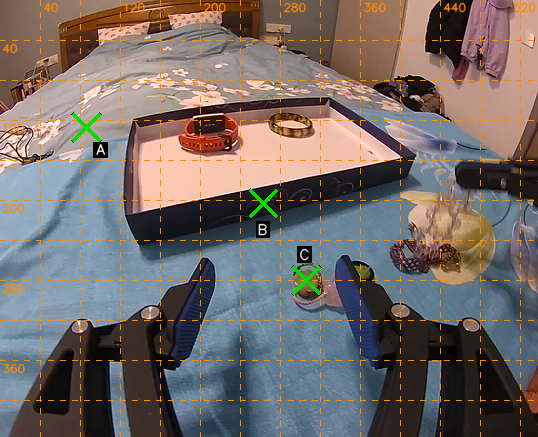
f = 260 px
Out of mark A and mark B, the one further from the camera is mark A.
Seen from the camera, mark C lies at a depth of 0.162 m.
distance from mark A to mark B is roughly 0.482 m
